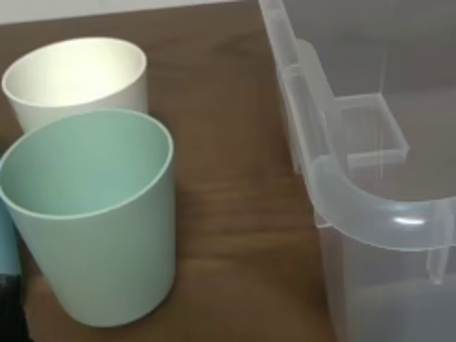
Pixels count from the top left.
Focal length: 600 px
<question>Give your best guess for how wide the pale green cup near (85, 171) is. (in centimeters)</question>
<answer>Looks like 6.6 cm.</answer>
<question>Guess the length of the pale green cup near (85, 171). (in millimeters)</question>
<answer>around 102 mm</answer>
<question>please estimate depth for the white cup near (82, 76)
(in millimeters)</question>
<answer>365 mm.</answer>
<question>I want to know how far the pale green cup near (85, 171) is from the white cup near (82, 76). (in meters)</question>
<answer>Looks like 0.079 m.</answer>
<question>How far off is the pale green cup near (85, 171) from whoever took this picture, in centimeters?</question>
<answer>Roughly 30.8 cm from the viewpoint.</answer>
